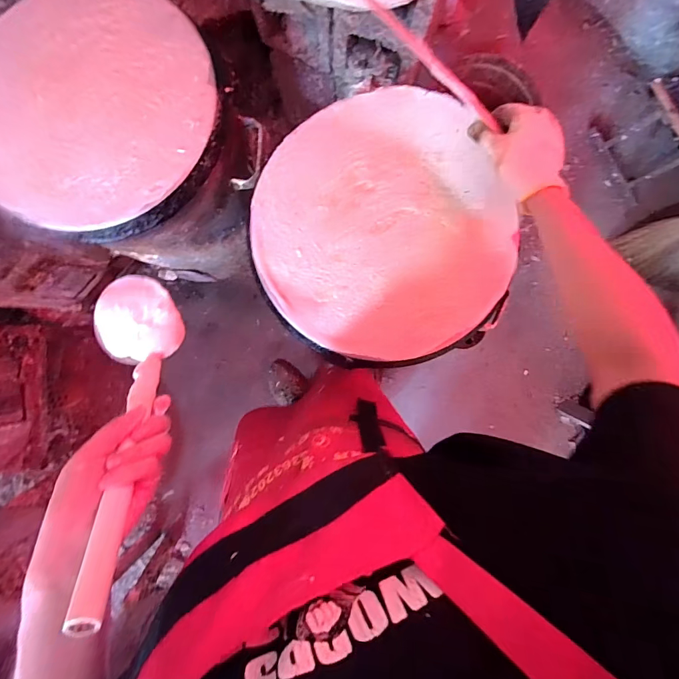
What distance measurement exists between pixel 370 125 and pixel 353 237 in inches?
6.29

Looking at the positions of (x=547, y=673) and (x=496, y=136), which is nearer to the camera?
(x=547, y=673)

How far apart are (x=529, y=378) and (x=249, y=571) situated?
1.332 metres

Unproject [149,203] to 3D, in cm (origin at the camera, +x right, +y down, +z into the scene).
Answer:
(-26.7, -19.4, 53.4)

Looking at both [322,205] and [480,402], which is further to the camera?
[480,402]

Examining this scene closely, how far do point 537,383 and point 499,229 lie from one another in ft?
3.342

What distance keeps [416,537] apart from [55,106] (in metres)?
0.712

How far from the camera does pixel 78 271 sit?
99.7 centimetres

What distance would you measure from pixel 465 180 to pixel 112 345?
0.497 meters

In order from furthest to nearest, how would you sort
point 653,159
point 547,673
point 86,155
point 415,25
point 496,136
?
point 653,159, point 415,25, point 86,155, point 496,136, point 547,673

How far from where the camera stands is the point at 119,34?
545 mm

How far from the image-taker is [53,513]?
28.1 cm

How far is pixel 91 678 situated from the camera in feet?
0.997

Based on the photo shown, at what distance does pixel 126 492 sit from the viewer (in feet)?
1.005

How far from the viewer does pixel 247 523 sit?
333 millimetres

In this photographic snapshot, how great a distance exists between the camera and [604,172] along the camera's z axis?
1.372 metres

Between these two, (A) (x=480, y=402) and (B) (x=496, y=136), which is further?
(A) (x=480, y=402)

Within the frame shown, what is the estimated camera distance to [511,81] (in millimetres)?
945

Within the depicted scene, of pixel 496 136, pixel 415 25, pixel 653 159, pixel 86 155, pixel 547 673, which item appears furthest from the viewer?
pixel 653 159

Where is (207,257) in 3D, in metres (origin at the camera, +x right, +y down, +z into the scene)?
(-0.292, -0.184, 0.850)

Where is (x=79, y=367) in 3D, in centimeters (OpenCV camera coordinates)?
(-96.8, 9.7, 144.3)

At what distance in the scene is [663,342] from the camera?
34.0cm

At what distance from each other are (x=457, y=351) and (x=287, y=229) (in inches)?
39.20
